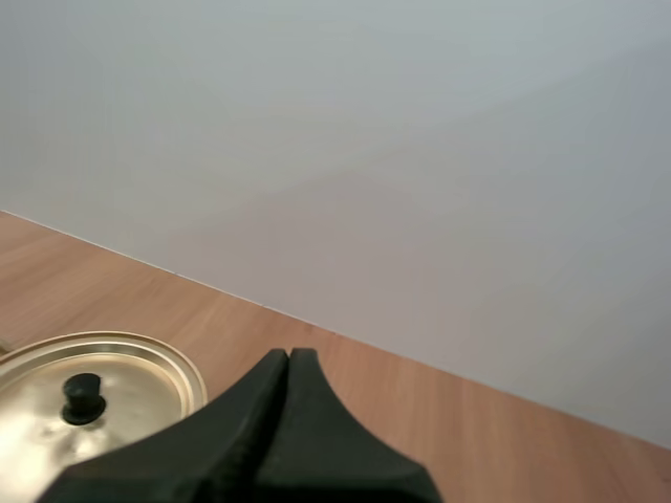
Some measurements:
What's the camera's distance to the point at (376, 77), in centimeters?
41.2 cm or so.

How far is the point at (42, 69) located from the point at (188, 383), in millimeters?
It comes to 449 mm.

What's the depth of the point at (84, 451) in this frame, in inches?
Close to 10.4 in.

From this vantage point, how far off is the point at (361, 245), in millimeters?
That's 495 mm.

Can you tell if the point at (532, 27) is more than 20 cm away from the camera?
Yes

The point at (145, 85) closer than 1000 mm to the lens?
Yes

